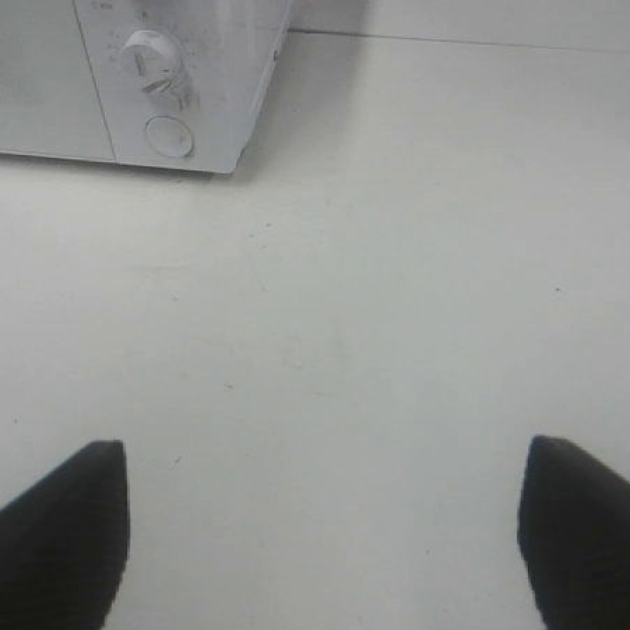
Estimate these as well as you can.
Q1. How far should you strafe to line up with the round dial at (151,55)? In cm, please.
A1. left by 10 cm

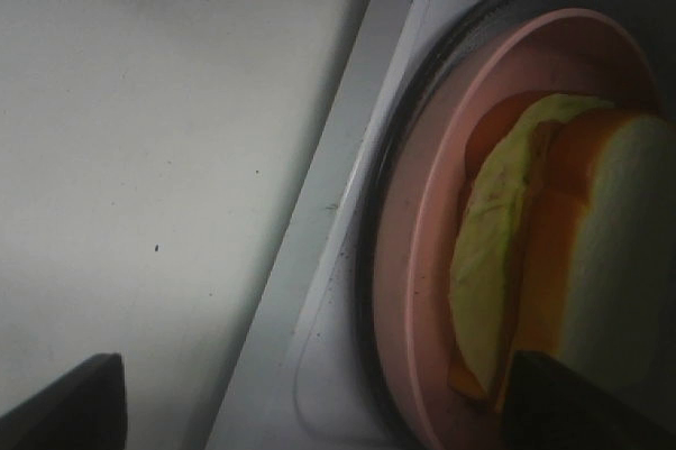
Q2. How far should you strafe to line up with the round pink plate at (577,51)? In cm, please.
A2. right by 12 cm

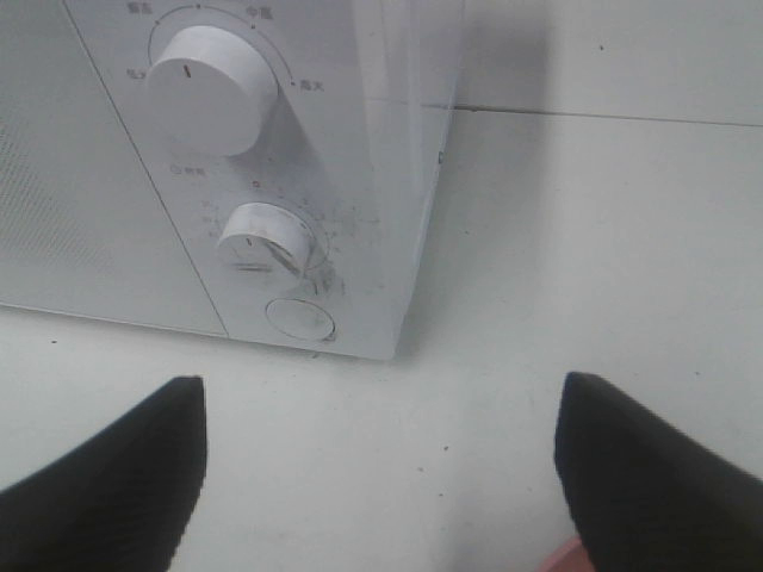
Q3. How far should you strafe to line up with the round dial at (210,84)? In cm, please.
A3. left by 5 cm

